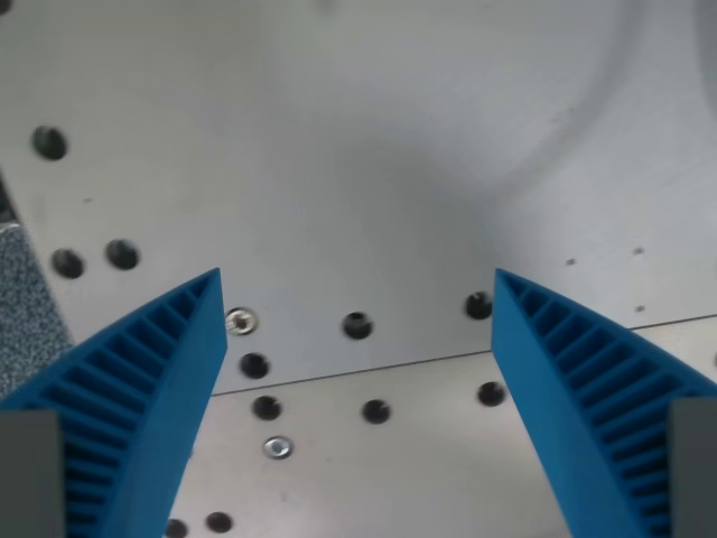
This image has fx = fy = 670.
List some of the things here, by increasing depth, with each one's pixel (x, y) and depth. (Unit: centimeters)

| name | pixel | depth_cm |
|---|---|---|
| silver metal screw | [241, 321] | 38.7 |
| silver metal screw | [277, 447] | 42.5 |

